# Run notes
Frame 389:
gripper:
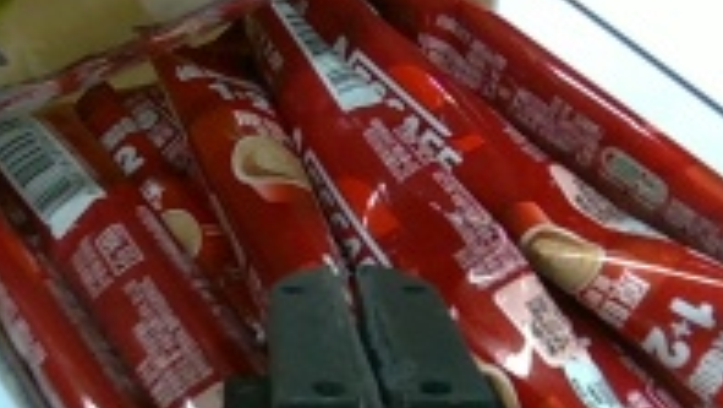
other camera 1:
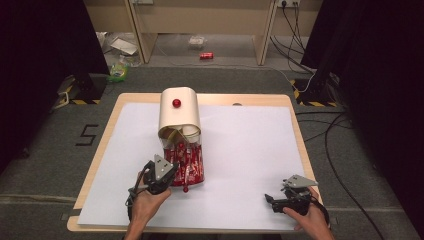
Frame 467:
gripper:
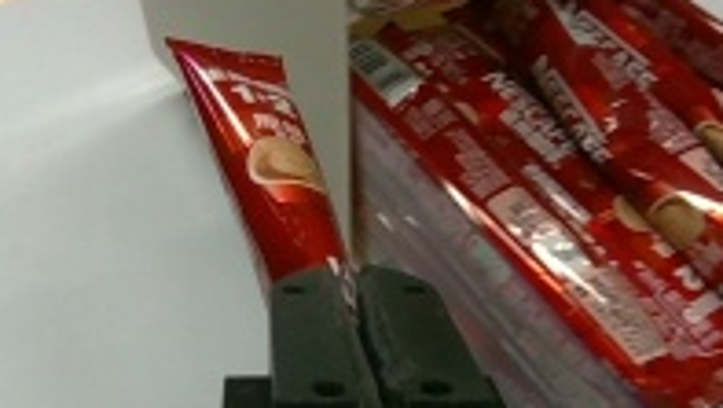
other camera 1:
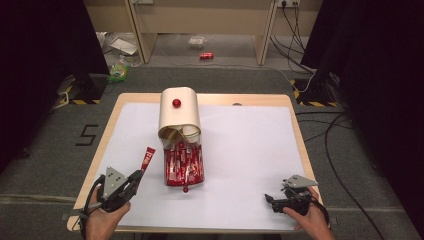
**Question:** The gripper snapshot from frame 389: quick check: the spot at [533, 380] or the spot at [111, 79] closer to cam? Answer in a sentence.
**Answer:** The closer one is the spot at [533, 380].

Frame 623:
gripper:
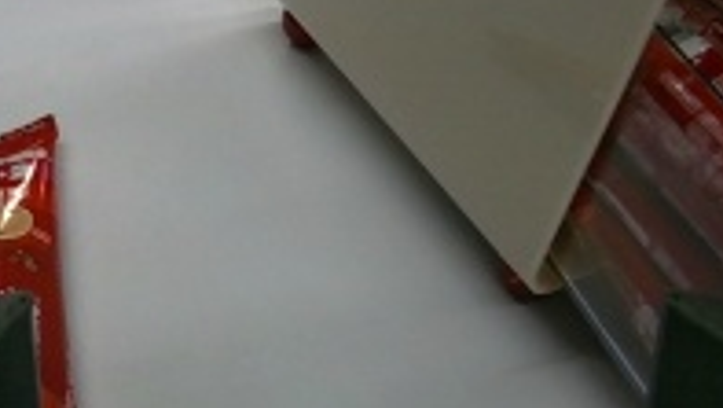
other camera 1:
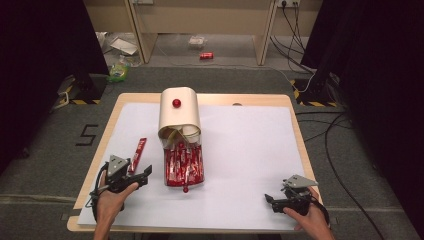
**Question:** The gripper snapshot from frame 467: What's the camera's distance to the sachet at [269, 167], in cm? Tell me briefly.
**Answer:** Estimated at 15.0 cm.

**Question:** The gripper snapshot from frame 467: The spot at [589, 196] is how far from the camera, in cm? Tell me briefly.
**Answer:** Somewhere near 22.9 cm.

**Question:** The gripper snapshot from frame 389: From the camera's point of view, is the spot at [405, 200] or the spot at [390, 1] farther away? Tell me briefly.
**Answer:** Farther: the spot at [390, 1]

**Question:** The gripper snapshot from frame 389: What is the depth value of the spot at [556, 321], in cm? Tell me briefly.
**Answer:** 13.3 cm or so.

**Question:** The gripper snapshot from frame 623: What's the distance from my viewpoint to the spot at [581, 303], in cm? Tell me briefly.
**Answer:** Close to 17.4 cm.

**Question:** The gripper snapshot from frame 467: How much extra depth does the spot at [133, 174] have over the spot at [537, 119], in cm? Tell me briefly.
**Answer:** Roughly 7.2 cm.

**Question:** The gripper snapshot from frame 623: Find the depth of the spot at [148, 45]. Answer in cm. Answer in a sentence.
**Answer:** That's 26.8 cm.

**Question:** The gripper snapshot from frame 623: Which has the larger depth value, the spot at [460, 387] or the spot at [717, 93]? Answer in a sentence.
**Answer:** That's the spot at [460, 387].

